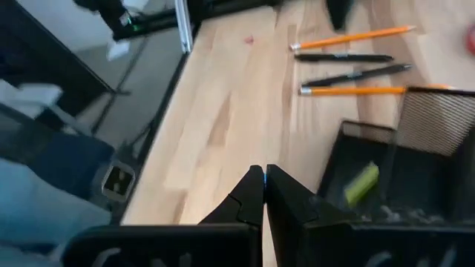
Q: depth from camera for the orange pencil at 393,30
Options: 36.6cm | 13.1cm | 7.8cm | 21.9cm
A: 36.6cm
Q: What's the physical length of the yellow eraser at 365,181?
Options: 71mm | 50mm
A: 50mm
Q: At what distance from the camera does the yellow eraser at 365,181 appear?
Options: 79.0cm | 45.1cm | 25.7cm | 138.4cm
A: 25.7cm
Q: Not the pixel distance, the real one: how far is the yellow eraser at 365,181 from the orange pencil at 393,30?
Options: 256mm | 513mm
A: 256mm
